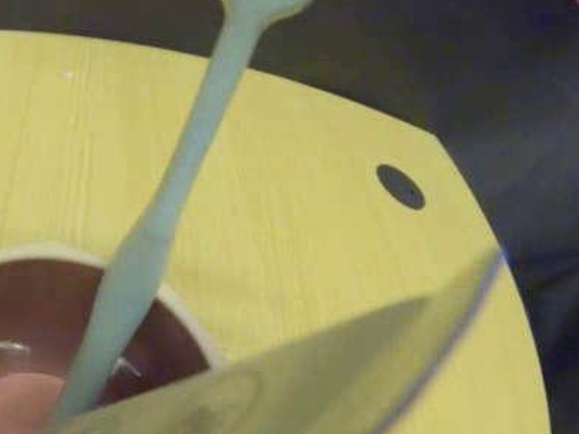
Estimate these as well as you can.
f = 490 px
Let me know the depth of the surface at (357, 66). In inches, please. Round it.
About 20 in.
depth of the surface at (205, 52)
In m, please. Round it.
The surface at (205, 52) sits about 0.49 m away.
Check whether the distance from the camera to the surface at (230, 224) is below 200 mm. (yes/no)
No
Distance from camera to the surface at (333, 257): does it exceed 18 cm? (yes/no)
Yes
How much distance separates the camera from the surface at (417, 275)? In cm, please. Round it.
I'd estimate 39 cm.
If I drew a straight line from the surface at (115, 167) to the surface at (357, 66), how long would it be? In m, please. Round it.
I'd say 0.33 m.
